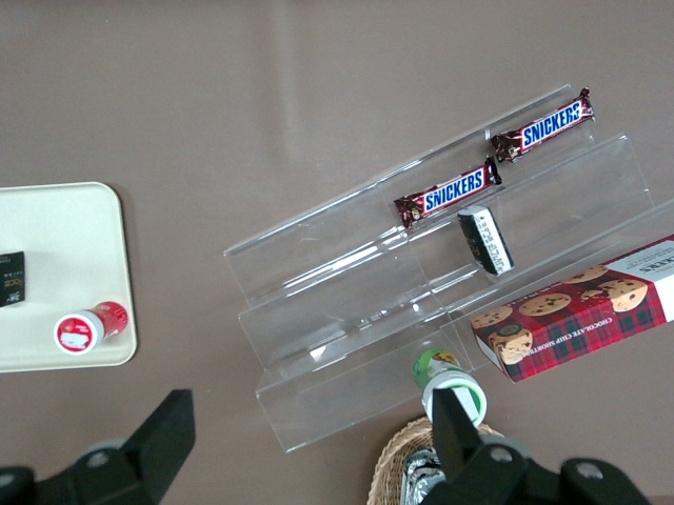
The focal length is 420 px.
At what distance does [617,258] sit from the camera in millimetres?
524

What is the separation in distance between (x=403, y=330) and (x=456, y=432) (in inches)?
17.27

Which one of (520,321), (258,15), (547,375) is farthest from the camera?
(547,375)

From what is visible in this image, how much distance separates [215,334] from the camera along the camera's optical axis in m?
0.591

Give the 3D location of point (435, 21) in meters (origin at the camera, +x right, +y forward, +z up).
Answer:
(0.120, 0.548, 0.298)

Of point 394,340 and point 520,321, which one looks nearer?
point 520,321

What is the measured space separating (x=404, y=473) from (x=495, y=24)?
0.602 m

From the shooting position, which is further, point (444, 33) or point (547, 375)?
point (547, 375)

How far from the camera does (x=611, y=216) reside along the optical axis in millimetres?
565

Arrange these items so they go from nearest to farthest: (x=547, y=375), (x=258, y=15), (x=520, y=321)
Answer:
(x=520, y=321) < (x=258, y=15) < (x=547, y=375)

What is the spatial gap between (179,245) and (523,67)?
1.712ft

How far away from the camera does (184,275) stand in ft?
1.910

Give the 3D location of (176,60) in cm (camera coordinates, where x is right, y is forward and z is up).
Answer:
(-22.0, 55.3, 24.9)

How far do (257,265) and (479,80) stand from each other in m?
0.389

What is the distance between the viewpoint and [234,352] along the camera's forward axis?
59.5cm

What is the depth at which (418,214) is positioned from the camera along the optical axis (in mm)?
508

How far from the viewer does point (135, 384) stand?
0.600 meters

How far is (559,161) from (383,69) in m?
0.263

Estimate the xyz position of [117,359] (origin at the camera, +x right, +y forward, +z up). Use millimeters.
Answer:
(-319, 593, -155)

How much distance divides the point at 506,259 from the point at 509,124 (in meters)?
0.216

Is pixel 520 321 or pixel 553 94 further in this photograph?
pixel 553 94

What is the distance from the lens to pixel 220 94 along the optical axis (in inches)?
21.94

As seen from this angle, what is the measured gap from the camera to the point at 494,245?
444 millimetres
